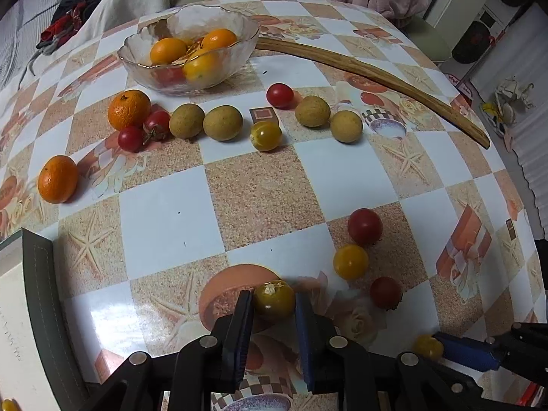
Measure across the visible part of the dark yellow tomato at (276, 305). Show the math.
Real size ≈ 2.1 cm
Edges: (268, 282), (281, 320)
Apparent size = √((281 − 268)² + (320 − 282)²) = 40 px
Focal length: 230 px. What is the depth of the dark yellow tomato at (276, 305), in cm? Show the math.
Distance = focal length × real size / apparent size = 230 × 2.1 / 40 = 12.1 cm
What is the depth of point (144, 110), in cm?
14.1
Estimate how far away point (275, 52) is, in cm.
19.7
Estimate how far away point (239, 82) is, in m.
0.177
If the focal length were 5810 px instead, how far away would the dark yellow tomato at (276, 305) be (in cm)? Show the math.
Distance = focal length × real size / apparent size = 5810 × 2.1 / 40 = 305.0 cm
